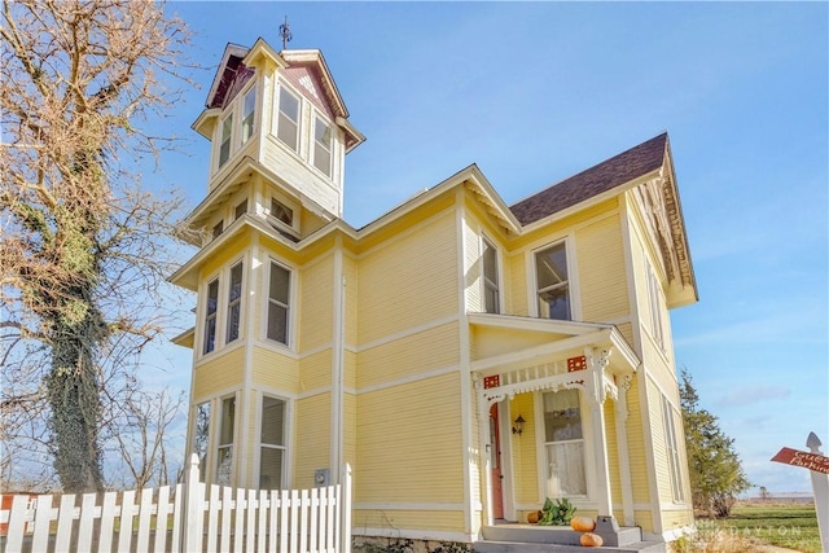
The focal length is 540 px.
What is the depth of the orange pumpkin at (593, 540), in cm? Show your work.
Edge pixels: (579, 540), (603, 540)
Real size ≈ 27.8 cm
Size in the image = 603 - 579 = 24 px
Distance = focal length × real size / size in the image = 540 × 27.8 / 24 = 625.5 cm
